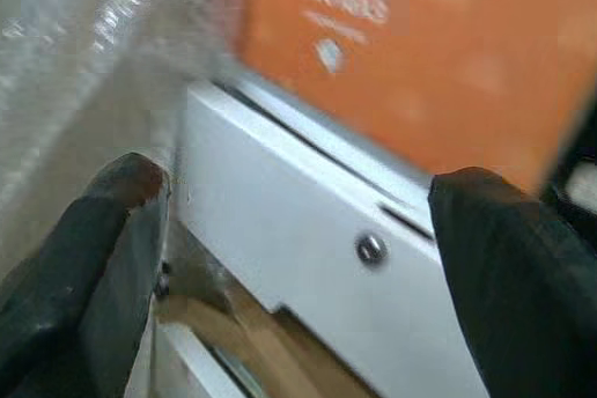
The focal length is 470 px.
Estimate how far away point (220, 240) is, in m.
0.384
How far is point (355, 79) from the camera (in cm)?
27.4
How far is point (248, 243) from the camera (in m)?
0.358
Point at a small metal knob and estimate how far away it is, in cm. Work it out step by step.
Position in the image: (369, 249)
Endpoints: (355, 249), (387, 249)
Size in pixels = 387 - 355 = 32 px
Actual size ~ 2.0 cm
Distance from the camera = focal length * actual size / size in pixels = 470 * 2.0 / 32 = 29.4 cm
